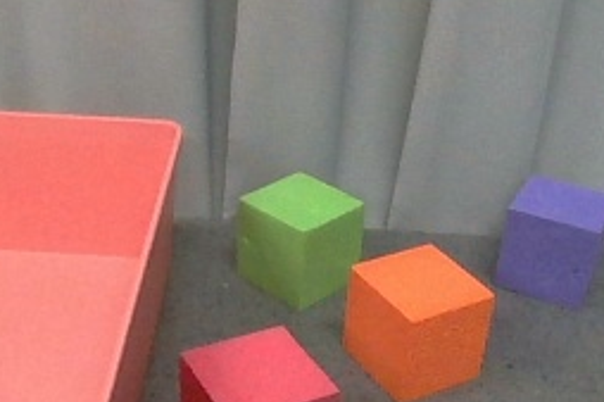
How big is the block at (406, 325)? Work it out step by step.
Real size ≈ 9.6 cm
Edges: (344, 344), (493, 301)
Size in the image = √((493 − 344)² + (344 − 301)²) = 155 px
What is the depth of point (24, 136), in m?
0.624
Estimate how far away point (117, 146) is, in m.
0.627
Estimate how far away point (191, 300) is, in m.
0.634
